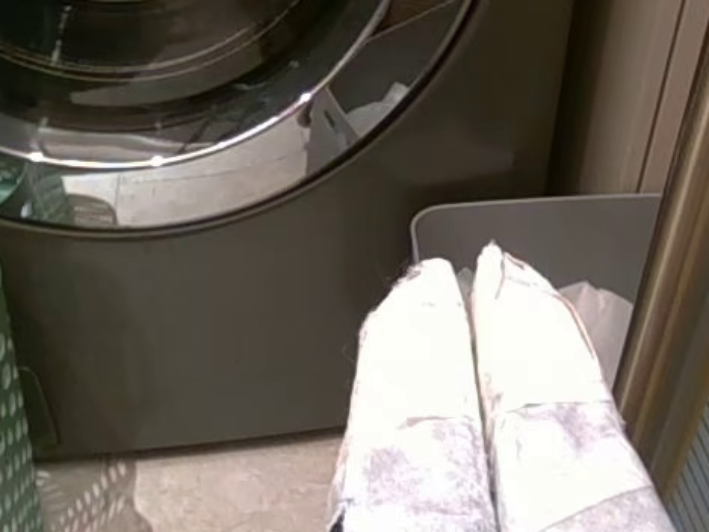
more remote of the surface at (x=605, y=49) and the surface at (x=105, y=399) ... The surface at (x=105, y=399).
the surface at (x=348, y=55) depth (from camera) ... 28 inches.
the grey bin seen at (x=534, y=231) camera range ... 31 inches.
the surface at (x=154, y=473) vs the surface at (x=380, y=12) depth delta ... 10 inches.
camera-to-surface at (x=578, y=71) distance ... 31 inches.
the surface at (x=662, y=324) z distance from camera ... 14 inches.
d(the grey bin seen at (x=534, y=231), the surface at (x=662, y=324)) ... 17 inches.
